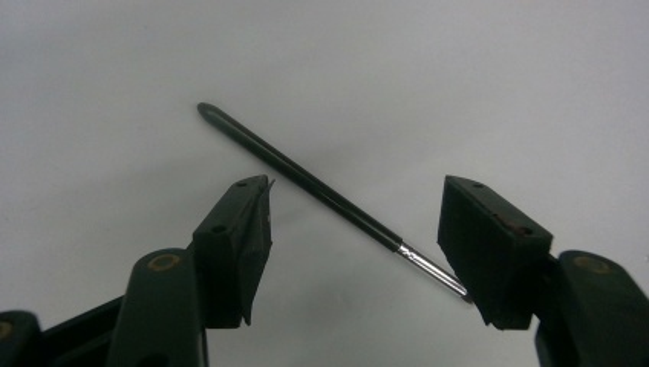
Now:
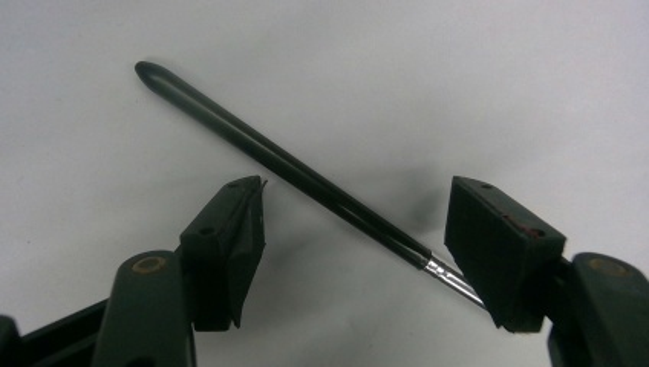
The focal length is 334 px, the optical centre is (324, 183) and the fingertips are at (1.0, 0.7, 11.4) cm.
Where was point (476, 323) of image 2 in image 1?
[441, 299]
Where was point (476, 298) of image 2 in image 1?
[445, 281]
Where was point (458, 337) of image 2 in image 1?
[426, 309]
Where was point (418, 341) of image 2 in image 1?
[396, 313]
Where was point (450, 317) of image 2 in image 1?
[419, 292]
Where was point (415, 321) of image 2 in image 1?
[392, 296]
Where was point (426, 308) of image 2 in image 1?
[400, 284]
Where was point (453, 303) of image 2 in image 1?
[419, 279]
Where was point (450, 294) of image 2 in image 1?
[418, 273]
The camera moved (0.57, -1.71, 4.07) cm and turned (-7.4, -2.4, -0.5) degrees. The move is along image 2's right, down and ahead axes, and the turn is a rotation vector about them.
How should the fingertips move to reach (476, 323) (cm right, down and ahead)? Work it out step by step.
Match in image 1: (441, 299)
Lens distortion: small
Without the rotation = (441, 299) rotated by (7.4, 2.4, 0.5) degrees = (452, 255)
Shift in y = 255 - 323 = -68 px
Pixels from centre = 255 - 183 = 72 px
Depth = (focal length * move down - pixels from centre * move ahead) / shift = (334 * (-1.71) - 72 * 4.07) / (-68) = (-571.14 - 293.04) / (-68) = -864.18 / (-68) = 12.7 cm
Right of the camera = (x - centre x) * depth / focal length = (476 - 324) * 12.7 / 334 = 5.8 cm
Down from the camera = (y - centre y) * depth / focal length = (323 - 183) * 12.7 / 334 = 5.3 cm
Offset = (right, down, depth) - fingertips = (5.8, 5.3, 12.7) - (1.0, 0.7, 11.4) = (4.8, 4.6, 1.3) cm
Between the fingers? no
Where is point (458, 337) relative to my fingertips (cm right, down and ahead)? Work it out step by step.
Match in image 1: (426, 309)
Lens distortion: small
Without the rotation = (426, 309) rotated by (7.4, 2.4, 0.5) degrees = (436, 264)
Shift in y = 264 - 337 = -73 px
Pixels from centre = 264 - 183 = 81 px
Depth = (focal length * move down - pixels from centre * move ahead) / shift = (334 * (-1.71) - 81 * 4.07) / (-73) = (-571.14 - 329.67) / (-73) = -900.81 / (-73) = 12.3 cm
Right of the camera = (x - centre x) * depth / focal length = (458 - 324) * 12.3 / 334 = 4.9 cm
Down from the camera = (y - centre y) * depth / focal length = (337 - 183) * 12.3 / 334 = 5.7 cm
Offset = (right, down, depth) - fingertips = (4.9, 5.7, 12.3) - (1.0, 0.7, 11.4) = (3.9, 5.0, 0.9) cm
Between the fingers? no
